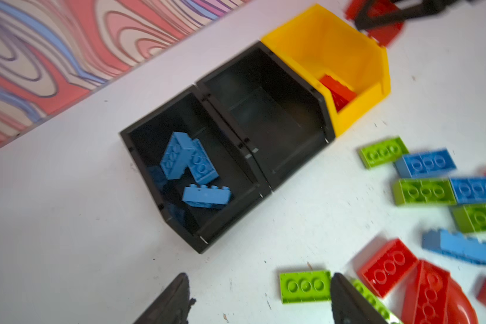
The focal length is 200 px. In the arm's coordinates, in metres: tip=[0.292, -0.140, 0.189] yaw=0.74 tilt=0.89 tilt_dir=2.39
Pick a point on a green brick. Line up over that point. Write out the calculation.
Green brick: pixel (304, 286)
Going straight down, the gripper lands at: (271, 274)
Error right in the image ~ 0.040 m
Error up in the image ~ -0.012 m
Image right, in the arm's axes = (cos(yaw), sin(yaw)) = (cos(0.74), sin(0.74)) = (0.738, 0.674)
Image up, in the arm's axes = (-sin(yaw), cos(yaw)) = (-0.674, 0.738)
Move = error right * image right + error up * image up = 0.040 * (0.738, 0.674) + (-0.012) * (-0.674, 0.738) = (0.038, 0.018) m
Goal = tip + move = (0.292, -0.140) + (0.038, 0.018) = (0.330, -0.122) m
Distance to move = sqrt(0.038**2 + 0.018**2) = 0.042 m
Lined up before the move (within 0.02 m)? 0.042 >= 0.02, so no
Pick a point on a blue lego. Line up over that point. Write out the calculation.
Blue lego: pixel (426, 164)
Going straight down, the gripper lands at: (271, 274)
Error right in the image ~ 0.225 m
Error up in the image ~ 0.131 m
Image right, in the arm's axes = (cos(yaw), sin(yaw)) = (cos(0.74), sin(0.74)) = (0.738, 0.674)
Image up, in the arm's axes = (-sin(yaw), cos(yaw)) = (-0.674, 0.738)
Move = error right * image right + error up * image up = 0.225 * (0.738, 0.674) + 0.131 * (-0.674, 0.738) = (0.078, 0.248) m
Goal = tip + move = (0.292, -0.140) + (0.078, 0.248) = (0.370, 0.108) m
Distance to move = sqrt(0.078**2 + 0.248**2) = 0.260 m
Lined up before the move (within 0.02 m)? 0.260 >= 0.02, so no
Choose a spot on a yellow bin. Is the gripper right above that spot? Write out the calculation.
Yellow bin: pixel (317, 44)
Going straight down, the gripper lands at: (271, 274)
Error right in the image ~ 0.099 m
Error up in the image ~ 0.356 m
Image right, in the arm's axes = (cos(yaw), sin(yaw)) = (cos(0.74), sin(0.74)) = (0.738, 0.674)
Image up, in the arm's axes = (-sin(yaw), cos(yaw)) = (-0.674, 0.738)
Move = error right * image right + error up * image up = 0.099 * (0.738, 0.674) + 0.356 * (-0.674, 0.738) = (-0.167, 0.329) m
Goal = tip + move = (0.292, -0.140) + (-0.167, 0.329) = (0.125, 0.189) m
Distance to move = sqrt((-0.167)**2 + 0.329**2) = 0.369 m
Lined up (within 0.02 m)? 0.369 >= 0.02, so no
